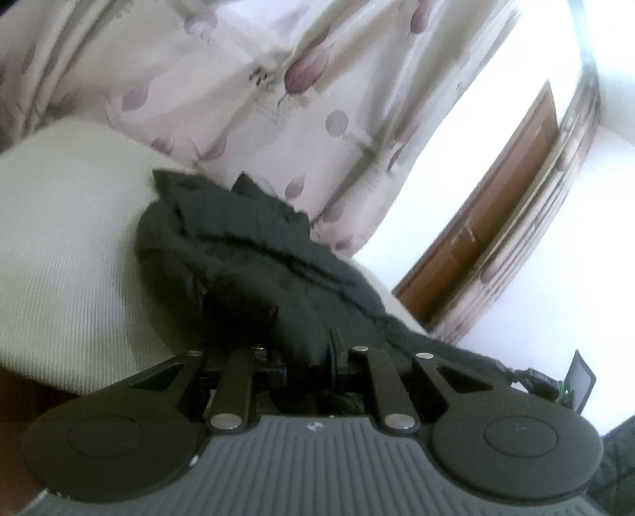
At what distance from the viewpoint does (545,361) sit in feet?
5.07

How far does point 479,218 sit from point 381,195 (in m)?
0.84

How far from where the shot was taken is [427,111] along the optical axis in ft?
2.67

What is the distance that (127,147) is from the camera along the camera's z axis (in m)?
0.51

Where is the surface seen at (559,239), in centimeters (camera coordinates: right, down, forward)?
(183.9, -20.8, 162.6)

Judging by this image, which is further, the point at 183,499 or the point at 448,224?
the point at 448,224

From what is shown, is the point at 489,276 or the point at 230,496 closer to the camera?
the point at 230,496

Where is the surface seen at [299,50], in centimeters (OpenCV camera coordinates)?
(-3.3, -54.4, 59.6)

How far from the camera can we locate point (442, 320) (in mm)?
1677

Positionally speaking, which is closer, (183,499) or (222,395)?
(183,499)

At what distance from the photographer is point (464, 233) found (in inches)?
57.04

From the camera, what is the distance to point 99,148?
41.1 centimetres

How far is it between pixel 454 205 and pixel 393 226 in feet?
1.32

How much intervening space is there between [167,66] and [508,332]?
232.9cm

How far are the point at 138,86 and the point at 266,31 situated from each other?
0.34 metres

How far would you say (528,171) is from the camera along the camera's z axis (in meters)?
1.46

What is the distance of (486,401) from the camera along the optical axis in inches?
2.43
